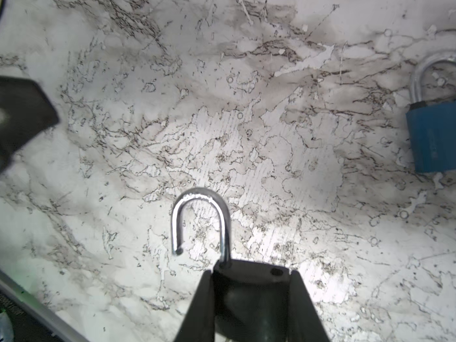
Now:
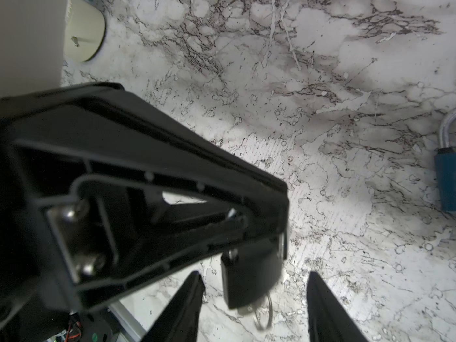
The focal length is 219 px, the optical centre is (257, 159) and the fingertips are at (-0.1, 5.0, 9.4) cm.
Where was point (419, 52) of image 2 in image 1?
out of view
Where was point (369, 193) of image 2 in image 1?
[338, 163]
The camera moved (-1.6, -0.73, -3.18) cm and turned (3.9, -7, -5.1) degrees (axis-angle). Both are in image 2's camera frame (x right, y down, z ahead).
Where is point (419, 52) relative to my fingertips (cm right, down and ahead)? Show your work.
In image 1: out of view, so can't triangulate
Depth by eye: about 18.2 cm
Right of the camera: about 13.6 cm
Down from the camera: about -8.4 cm
Offset = (right, down, depth) - fingertips = (13.6, -8.4, 18.2) - (-0.1, 5.0, 9.4) = (13.7, -13.4, 8.8) cm
Between the fingers? no
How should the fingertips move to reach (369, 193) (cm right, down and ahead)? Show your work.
In image 1: (338, 163)
Lens distortion: small
Without the rotation = (338, 163) rotated by (-3.9, 7, 5.1) degrees = (369, 187)
Parallax in y = 187 - 193 = -6 px, too small to triangulate
Depth by eye: about 18.6 cm
Right of the camera: about 9.6 cm
Down from the camera: about 2.7 cm
Offset = (right, down, depth) - fingertips = (9.6, 2.7, 18.6) - (-0.1, 5.0, 9.4) = (9.7, -2.3, 9.2) cm
Between the fingers? no
